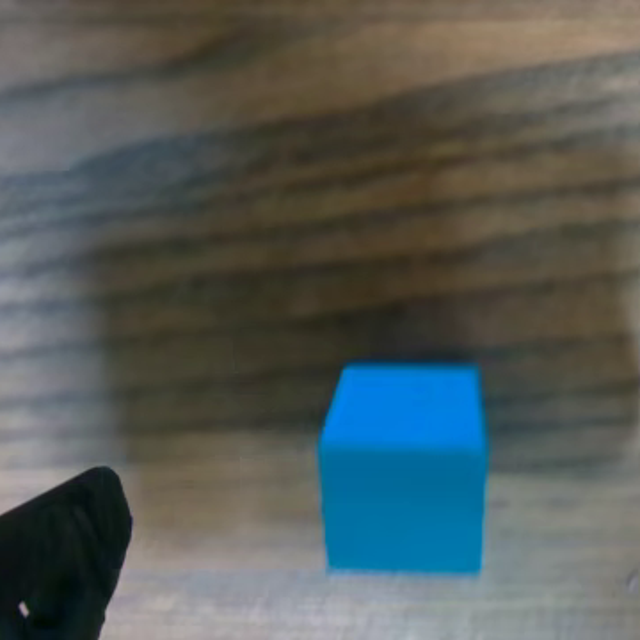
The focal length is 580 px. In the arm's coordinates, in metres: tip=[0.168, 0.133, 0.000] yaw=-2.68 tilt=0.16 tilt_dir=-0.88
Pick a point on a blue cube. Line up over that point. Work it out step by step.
Blue cube: at (406, 464)
Spot straight below the gripper: (409, 505)
Error right in the picture ≈ 0.000 m
Error up in the picture ≈ 0.013 m
Picture right, in the arm's axes = (cos(yaw), sin(yaw)) = (cos(-2.68), sin(-2.68)) = (-0.895, -0.445)
Picture up, in the arm's axes = (-sin(yaw), cos(yaw)) = (0.445, -0.895)
Move = error right · picture right + error up · picture up = 0.000 · (-0.895, -0.445) + 0.013 · (0.445, -0.895) = (0.006, -0.012) m
Goal = tip + move = (0.168, 0.133) + (0.006, -0.012) = (0.174, 0.121) m
Length of the move = √(0.006² + (-0.012)²) = 0.013 m
Lined up to begin with (within 0.02 m)? 0.013 < 0.02, so yes
